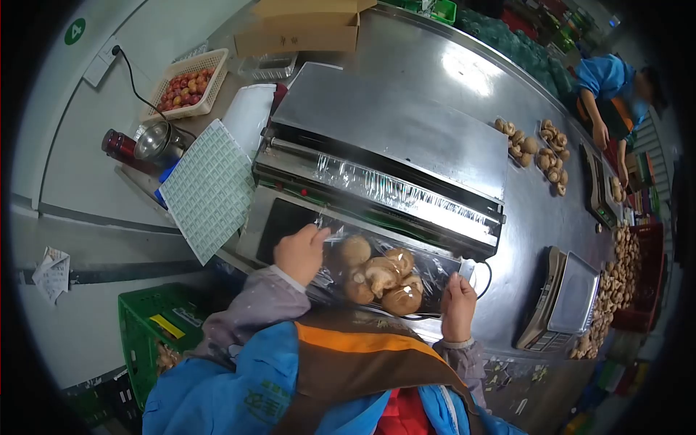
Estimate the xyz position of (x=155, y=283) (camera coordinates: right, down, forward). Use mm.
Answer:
(-712, 258, 552)

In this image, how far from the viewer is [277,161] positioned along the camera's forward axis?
37.1 cm

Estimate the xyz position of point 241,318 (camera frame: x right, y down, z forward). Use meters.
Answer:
(-0.147, 0.143, 0.251)

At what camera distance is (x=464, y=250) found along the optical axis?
396 millimetres

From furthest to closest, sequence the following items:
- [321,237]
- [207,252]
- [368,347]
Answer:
[207,252] → [321,237] → [368,347]

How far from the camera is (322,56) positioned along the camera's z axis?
603mm

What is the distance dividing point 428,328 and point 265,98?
2.404 feet

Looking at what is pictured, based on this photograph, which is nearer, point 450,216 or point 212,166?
point 450,216

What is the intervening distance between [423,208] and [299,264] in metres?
0.224

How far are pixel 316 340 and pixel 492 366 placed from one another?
6.098 feet

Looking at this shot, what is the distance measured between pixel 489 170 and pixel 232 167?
1.927 ft

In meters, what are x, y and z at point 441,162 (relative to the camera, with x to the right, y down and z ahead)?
(0.169, -0.093, 0.383)

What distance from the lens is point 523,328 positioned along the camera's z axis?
45.8cm

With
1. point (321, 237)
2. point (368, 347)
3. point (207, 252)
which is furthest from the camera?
point (207, 252)

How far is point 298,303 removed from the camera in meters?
0.289

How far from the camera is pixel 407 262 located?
1.184 ft

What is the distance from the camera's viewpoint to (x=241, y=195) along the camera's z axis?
1.610ft

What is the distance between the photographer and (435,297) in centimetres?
37.6

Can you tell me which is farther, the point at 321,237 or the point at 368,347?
the point at 321,237

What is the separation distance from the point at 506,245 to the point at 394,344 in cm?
49.6

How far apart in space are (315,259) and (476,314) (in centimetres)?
47.9

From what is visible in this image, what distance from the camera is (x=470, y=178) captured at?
1.252ft

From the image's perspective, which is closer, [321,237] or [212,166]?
[321,237]
